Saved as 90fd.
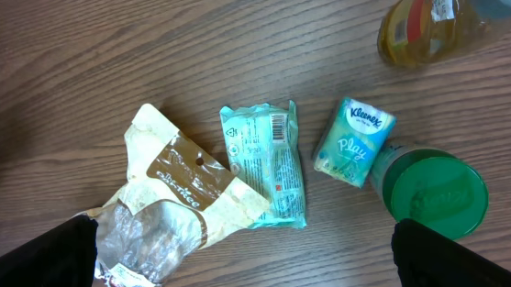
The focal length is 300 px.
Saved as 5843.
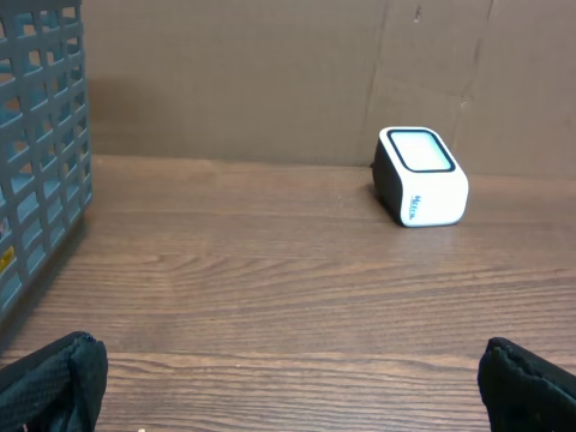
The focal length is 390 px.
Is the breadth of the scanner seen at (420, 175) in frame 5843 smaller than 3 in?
No

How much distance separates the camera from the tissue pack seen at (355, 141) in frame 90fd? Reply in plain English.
I'd say 10.7 in.

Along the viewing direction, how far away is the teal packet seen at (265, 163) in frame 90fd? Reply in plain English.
Somewhere near 11.5 in.

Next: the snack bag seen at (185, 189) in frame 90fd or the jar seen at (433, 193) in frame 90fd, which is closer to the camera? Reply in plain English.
The closer one is the jar.

